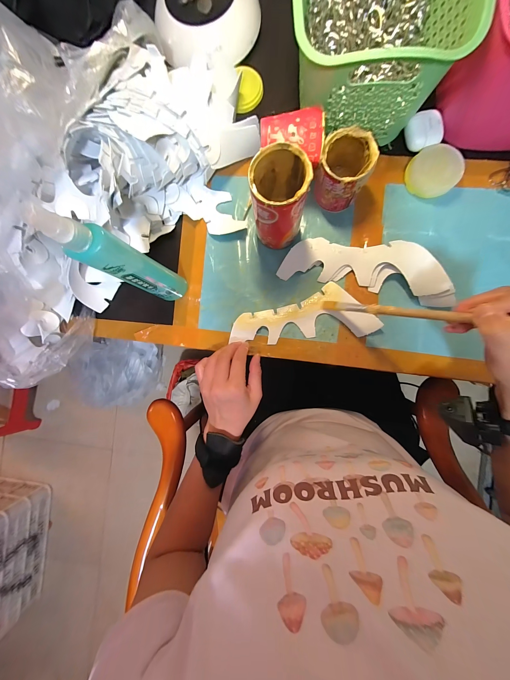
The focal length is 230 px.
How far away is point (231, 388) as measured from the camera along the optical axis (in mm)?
297

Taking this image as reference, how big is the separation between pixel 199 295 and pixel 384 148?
36.2 cm

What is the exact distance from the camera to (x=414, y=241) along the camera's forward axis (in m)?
0.343

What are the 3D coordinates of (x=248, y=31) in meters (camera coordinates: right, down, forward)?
(-0.010, -0.457, 0.341)

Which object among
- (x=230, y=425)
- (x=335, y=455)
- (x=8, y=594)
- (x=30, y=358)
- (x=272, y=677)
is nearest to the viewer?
(x=272, y=677)

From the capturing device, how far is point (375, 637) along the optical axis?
14.3 centimetres

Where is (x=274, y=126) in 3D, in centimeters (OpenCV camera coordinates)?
(2.3, -25.6, 27.5)

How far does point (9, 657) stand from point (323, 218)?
86.27 inches

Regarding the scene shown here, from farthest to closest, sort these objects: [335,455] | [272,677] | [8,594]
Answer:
[8,594] > [335,455] > [272,677]

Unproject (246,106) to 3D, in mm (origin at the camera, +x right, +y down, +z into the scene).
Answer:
(-13, -357, 352)

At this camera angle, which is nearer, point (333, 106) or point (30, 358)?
point (333, 106)

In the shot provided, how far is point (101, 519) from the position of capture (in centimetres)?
112.0

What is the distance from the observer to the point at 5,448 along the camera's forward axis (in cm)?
119.3

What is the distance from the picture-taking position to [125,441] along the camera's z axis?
3.980 ft

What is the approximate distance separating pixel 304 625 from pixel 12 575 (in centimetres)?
151.5

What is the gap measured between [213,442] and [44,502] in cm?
138.6

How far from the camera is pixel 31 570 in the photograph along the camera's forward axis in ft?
3.345

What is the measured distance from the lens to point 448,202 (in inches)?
13.36

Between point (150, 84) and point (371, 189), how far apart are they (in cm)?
31.6

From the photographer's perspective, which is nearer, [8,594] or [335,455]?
[335,455]

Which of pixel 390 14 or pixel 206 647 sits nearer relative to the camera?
pixel 206 647

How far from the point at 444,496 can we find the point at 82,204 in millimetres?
525

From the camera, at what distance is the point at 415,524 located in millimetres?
193
